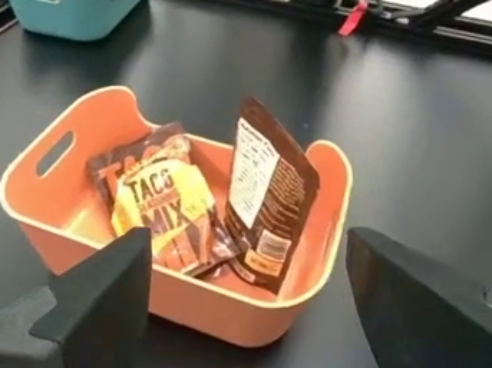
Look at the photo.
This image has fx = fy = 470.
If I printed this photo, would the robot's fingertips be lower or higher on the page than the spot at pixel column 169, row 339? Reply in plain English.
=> In the photo, the robot's fingertips appear higher than the spot at pixel column 169, row 339.
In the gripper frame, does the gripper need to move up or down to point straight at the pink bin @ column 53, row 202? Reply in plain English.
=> In the gripper frame, pointing straight at the pink bin @ column 53, row 202 requires the gripper to move down.
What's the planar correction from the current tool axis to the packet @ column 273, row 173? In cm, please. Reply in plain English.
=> The alignment correction needed for the packet @ column 273, row 173 in the tool frame is 2.7 centimeters to the right and 4.3 centimeters down.
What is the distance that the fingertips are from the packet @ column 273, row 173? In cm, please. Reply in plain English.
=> Right now, the packet @ column 273, row 173 is 16.5 centimeters from the gripper tips.
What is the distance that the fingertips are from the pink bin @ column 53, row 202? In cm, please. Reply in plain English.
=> Right now, the pink bin @ column 53, row 202 is 25.5 centimeters from the gripper tips.
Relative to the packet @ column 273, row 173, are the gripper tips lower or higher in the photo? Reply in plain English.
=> The gripper tips are lower in the photo.
